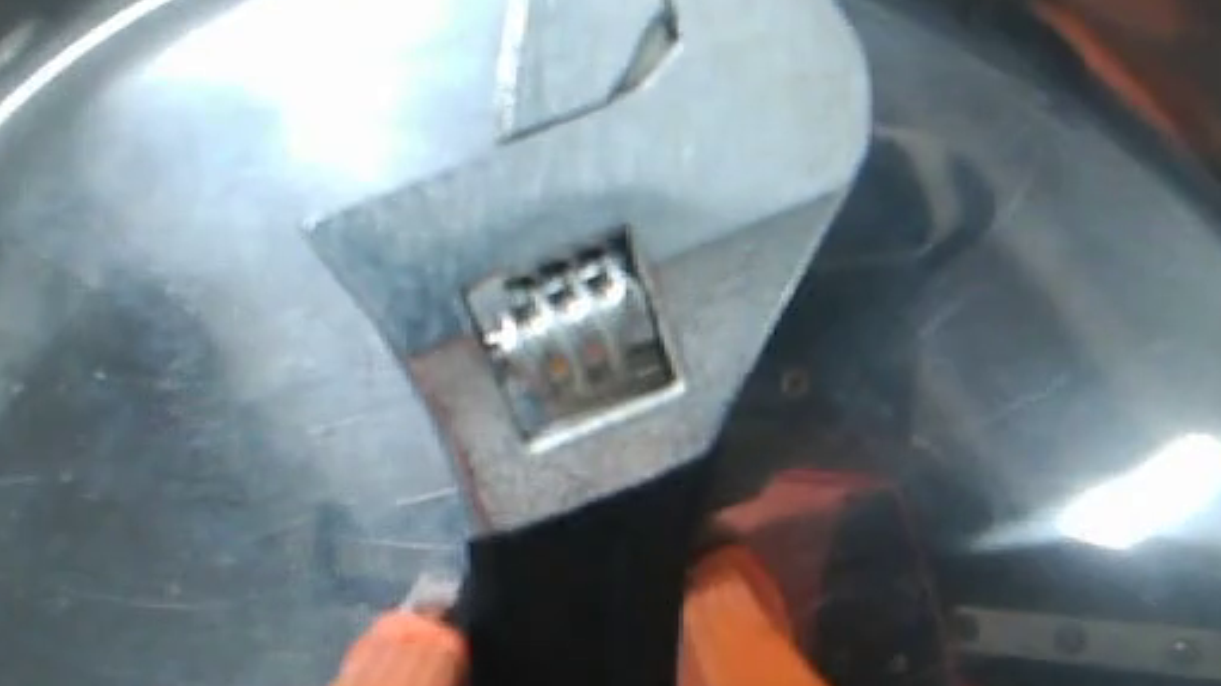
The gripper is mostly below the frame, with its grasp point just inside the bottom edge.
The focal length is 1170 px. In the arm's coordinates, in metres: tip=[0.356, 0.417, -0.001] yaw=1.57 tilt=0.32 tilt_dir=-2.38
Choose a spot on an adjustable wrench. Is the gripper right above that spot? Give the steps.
Adjustable wrench: pixel (588, 297)
Going straight down, the gripper lands at: (579, 656)
Gap right in the image ≈ 0.004 m
Gap up in the image ≈ 0.038 m
Image right, in the arm's axes = (cos(yaw), sin(yaw)) = (cos(1.57), sin(1.57)) = (0.001, 1.000)
Image up, in the arm's axes = (-sin(yaw), cos(yaw)) = (-1.000, 0.001)
Move = gap right * image right + gap up * image up = 0.004 * (0.001, 1.000) + 0.038 * (-1.000, 0.001) = (-0.038, 0.004) m
New position = tip + move = (0.356, 0.417) + (-0.038, 0.004) = (0.318, 0.421) m
Distance to move = sqrt((-0.038)^2 + 0.004^2) = 0.038 m
Lined up (within 0.02 m)? 0.038 >= 0.02, so no
